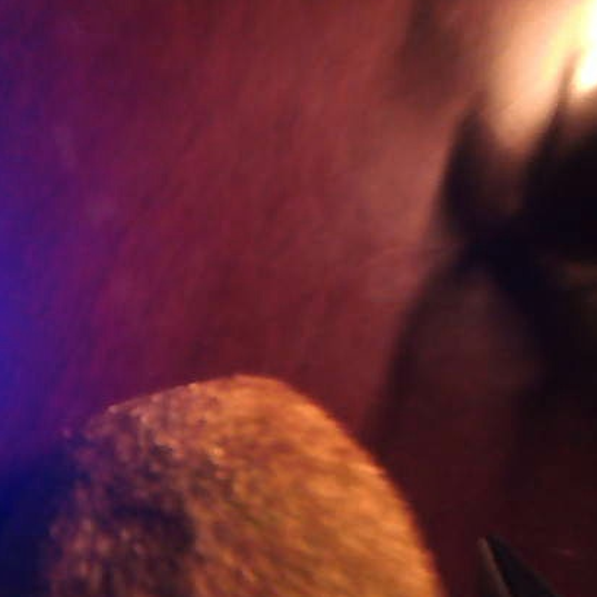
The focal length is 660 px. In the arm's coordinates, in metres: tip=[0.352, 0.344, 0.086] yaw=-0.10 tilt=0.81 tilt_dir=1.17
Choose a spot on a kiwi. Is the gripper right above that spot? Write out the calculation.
Kiwi: at (234, 517)
Spot straight below the gripper: (223, 546)
Error right in the picture ≈ 0.002 m
Error up in the picture ≈ 0.004 m
Picture right, in the arm's axes = (cos(yaw), sin(yaw)) = (cos(-0.10), sin(-0.10)) = (0.995, -0.100)
Picture up, in the arm's axes = (-sin(yaw), cos(yaw)) = (0.100, 0.995)
Move = error right × picture right + error up × picture up = 0.002 × (0.995, -0.100) + 0.004 × (0.100, 0.995) = (0.002, 0.004) m
New position = tip + move = (0.352, 0.344) + (0.002, 0.004) = (0.354, 0.348) m
Distance to move = √(0.002² + 0.004²) = 0.004 m
Lined up (within 0.02 m)? 0.004 < 0.02, so yes
